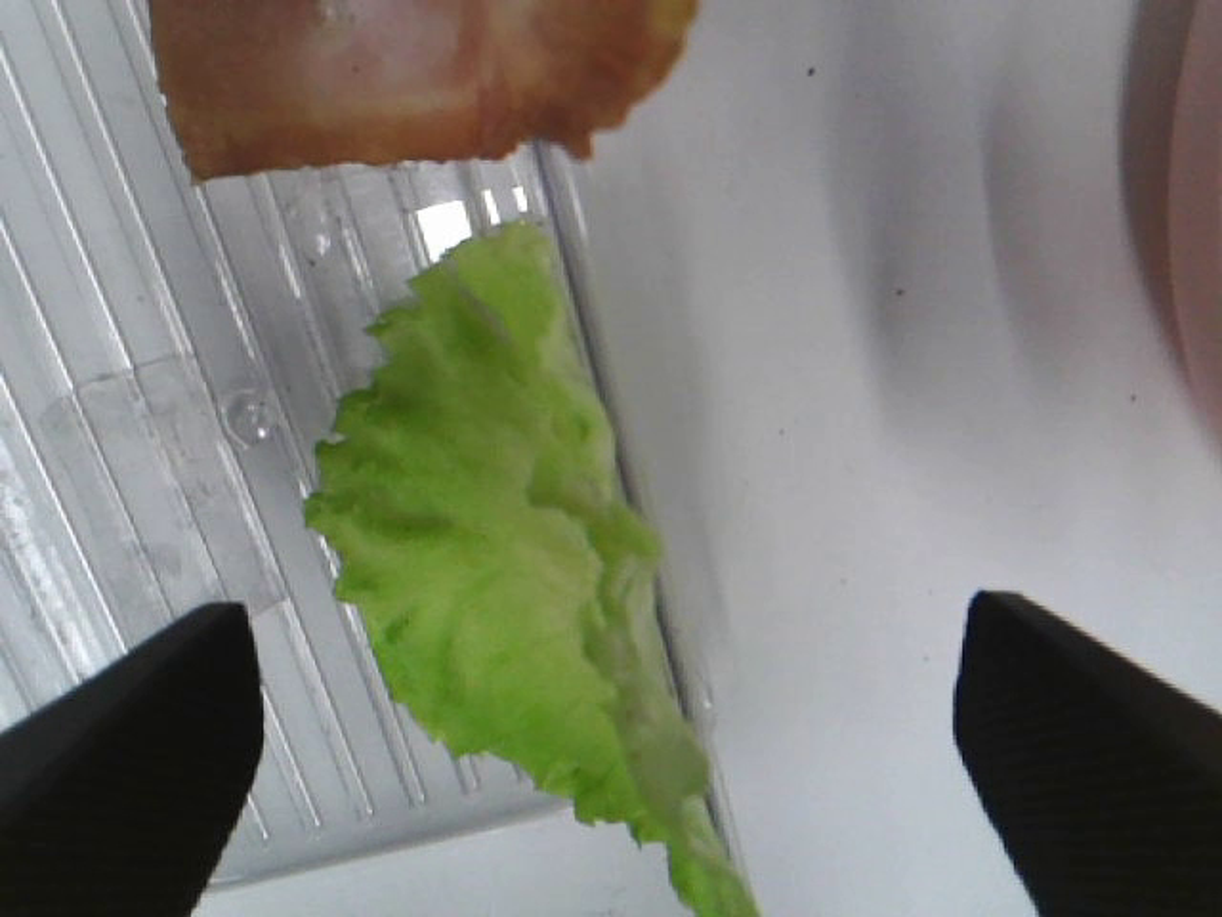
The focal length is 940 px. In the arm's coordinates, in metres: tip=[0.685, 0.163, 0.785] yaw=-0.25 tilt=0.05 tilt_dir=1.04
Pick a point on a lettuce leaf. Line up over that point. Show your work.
Lettuce leaf: pixel (508, 575)
Spot straight below the gripper: (597, 497)
Offset right in the image: about -0.016 m
Offset up in the image: about -0.011 m
Image right, in the arm's axes = (cos(yaw), sin(yaw)) = (cos(-0.25), sin(-0.25)) = (0.969, -0.247)
Image up, in the arm's axes = (-sin(yaw), cos(yaw)) = (0.247, 0.969)
Move = offset right * image right + offset up * image up = -0.016 * (0.969, -0.247) + (-0.011) * (0.247, 0.969) = (-0.018, -0.007) m
Target = tip + move = (0.685, 0.163) + (-0.018, -0.007) = (0.667, 0.156) m
Distance to move = sqrt((-0.018)^2 + (-0.007)^2) = 0.019 m
Lined up before moving (within 0.02 m)? 0.019 < 0.02, so yes
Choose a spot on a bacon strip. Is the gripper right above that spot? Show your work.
Bacon strip: pixel (401, 75)
Spot straight below the gripper: (597, 497)
Offset right in the image: about -0.032 m
Offset up in the image: about 0.071 m
Image right, in the arm's axes = (cos(yaw), sin(yaw)) = (cos(-0.25), sin(-0.25)) = (0.969, -0.247)
Image up, in the arm's axes = (-sin(yaw), cos(yaw)) = (0.247, 0.969)
Move = offset right * image right + offset up * image up = -0.032 * (0.969, -0.247) + 0.071 * (0.247, 0.969) = (-0.013, 0.077) m
Target = tip + move = (0.685, 0.163) + (-0.013, 0.077) = (0.672, 0.240) m
Distance to move = sqrt((-0.013)^2 + 0.077^2) = 0.078 m
Lined up (within 0.02 m)? 0.078 >= 0.02, so no
